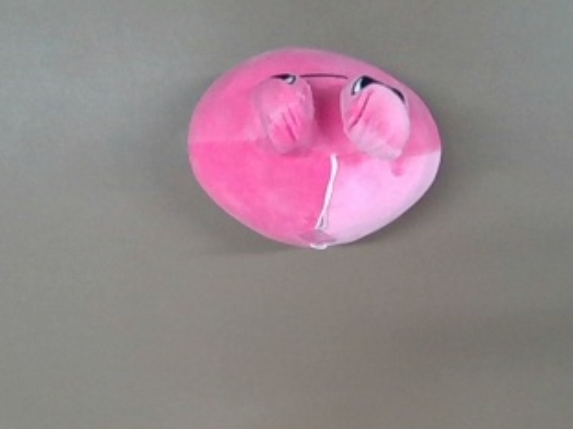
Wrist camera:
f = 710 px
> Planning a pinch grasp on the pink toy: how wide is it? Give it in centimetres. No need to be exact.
about 19 cm
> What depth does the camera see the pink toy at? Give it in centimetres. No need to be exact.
about 50 cm
